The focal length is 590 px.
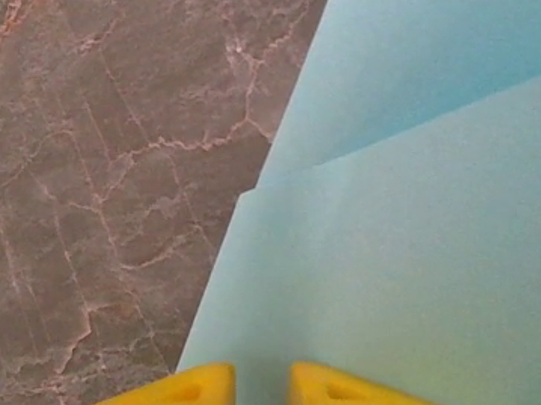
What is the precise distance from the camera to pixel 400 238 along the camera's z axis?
0.078 meters

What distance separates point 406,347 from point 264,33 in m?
0.050

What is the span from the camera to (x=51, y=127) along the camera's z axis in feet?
0.398

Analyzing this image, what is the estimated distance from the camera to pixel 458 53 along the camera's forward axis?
72 millimetres

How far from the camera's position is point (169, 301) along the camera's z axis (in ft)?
0.357

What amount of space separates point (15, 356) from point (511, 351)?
0.371 feet

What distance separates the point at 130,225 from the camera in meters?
0.112

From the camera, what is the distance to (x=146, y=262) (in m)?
0.111

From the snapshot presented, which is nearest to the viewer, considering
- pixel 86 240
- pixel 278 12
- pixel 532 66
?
pixel 532 66

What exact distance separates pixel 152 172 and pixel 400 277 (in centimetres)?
5.0

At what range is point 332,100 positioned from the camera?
84 mm

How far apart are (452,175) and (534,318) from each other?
0.019m

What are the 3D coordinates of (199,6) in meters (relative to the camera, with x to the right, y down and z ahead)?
(-0.012, -0.033, 0.096)

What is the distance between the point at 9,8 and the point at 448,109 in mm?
99

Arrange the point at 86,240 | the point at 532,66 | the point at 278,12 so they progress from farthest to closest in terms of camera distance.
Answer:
the point at 86,240, the point at 278,12, the point at 532,66

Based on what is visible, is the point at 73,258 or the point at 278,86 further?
the point at 73,258

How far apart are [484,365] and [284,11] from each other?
56mm

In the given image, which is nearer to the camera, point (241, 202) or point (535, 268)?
point (535, 268)

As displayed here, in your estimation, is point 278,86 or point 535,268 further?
point 278,86

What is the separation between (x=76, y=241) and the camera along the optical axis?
0.122 metres

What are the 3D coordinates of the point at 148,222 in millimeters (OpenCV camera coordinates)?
(-23, 4, 109)

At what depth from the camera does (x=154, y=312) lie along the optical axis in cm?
11.2

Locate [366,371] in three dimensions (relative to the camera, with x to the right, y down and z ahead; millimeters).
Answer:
(13, 24, 84)
